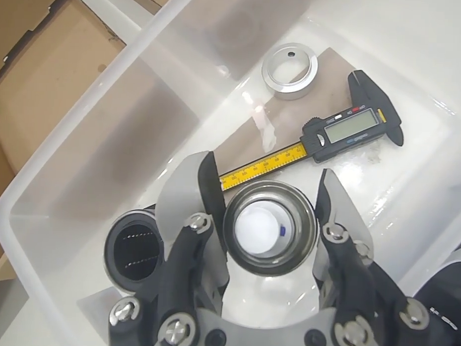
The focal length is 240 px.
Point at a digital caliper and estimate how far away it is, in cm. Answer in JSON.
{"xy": [329, 137], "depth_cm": 18.6}
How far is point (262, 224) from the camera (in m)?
0.11
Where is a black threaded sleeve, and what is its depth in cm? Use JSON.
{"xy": [134, 249], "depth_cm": 15.2}
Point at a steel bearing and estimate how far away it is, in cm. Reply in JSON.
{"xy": [307, 229], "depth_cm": 11.4}
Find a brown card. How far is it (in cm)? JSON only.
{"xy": [321, 93], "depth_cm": 21.2}
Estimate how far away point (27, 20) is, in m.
0.29
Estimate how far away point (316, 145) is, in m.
0.19
